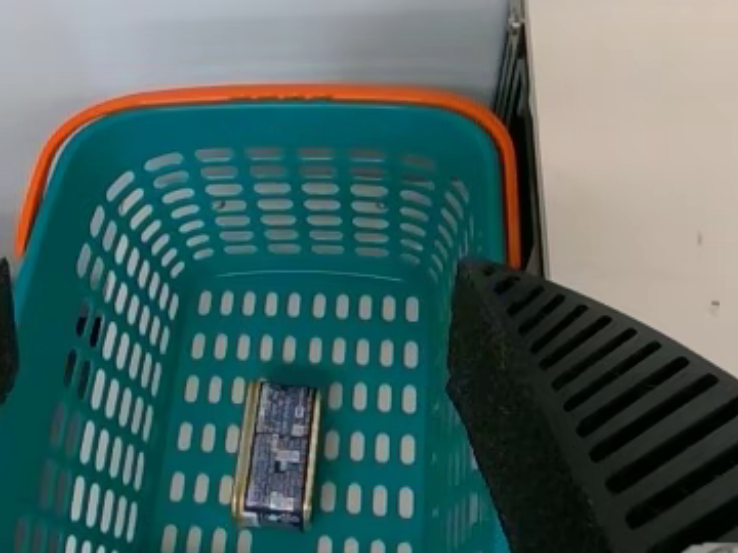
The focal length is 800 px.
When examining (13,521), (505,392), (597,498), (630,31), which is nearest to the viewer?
(597,498)

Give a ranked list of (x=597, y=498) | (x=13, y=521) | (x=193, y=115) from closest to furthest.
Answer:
(x=597, y=498), (x=13, y=521), (x=193, y=115)

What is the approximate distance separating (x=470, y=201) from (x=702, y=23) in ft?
0.511

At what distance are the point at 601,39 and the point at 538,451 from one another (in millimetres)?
398

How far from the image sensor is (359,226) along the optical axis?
0.604 m

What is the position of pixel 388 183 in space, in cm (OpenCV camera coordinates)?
(1.2, -6.4, 55.4)

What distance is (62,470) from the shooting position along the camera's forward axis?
45.3cm

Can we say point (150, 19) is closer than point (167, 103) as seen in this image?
No

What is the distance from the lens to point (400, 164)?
0.537 meters

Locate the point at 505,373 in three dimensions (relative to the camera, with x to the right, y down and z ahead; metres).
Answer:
(0.018, 0.013, 0.112)

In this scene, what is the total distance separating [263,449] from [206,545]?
9.2 centimetres

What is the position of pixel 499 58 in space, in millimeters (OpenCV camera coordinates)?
(98, -167, 626)

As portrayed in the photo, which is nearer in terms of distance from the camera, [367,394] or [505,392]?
[505,392]

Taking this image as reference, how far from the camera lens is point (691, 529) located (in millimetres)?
83

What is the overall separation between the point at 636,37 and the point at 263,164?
246 mm

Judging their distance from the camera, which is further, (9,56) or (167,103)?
(9,56)

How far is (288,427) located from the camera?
53.9cm

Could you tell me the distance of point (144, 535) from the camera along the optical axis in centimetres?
55.1

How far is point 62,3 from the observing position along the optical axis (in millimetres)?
582

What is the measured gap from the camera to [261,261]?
644 millimetres

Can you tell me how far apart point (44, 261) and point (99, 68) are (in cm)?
26.4

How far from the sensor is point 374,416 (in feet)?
1.958

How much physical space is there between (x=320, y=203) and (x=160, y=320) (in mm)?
151
